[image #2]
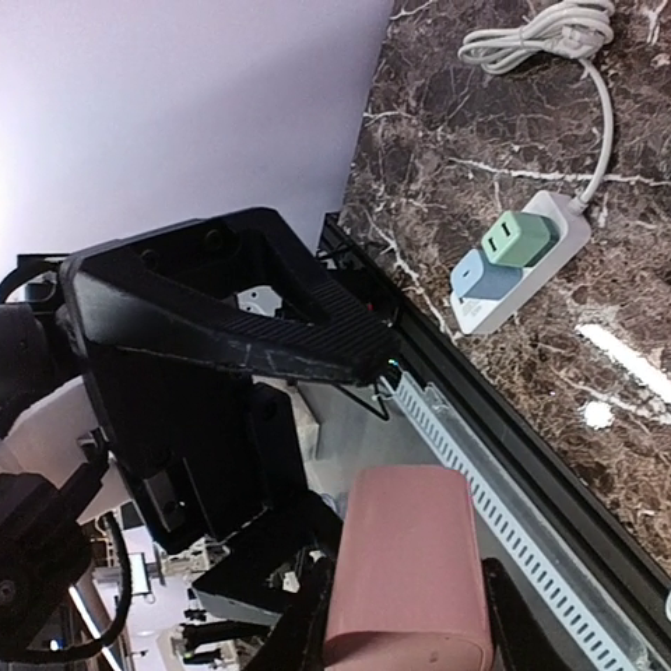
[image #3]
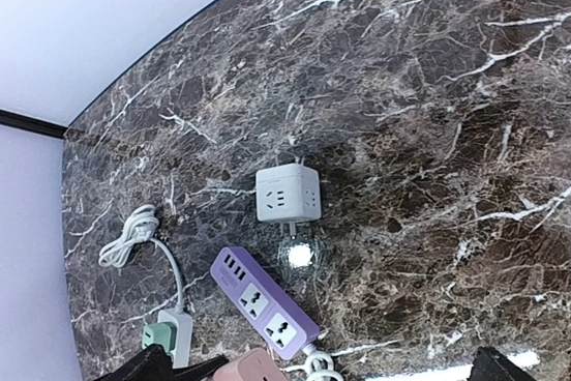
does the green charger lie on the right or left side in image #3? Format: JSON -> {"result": "left"}
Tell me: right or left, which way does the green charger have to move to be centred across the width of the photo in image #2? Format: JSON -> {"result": "left"}
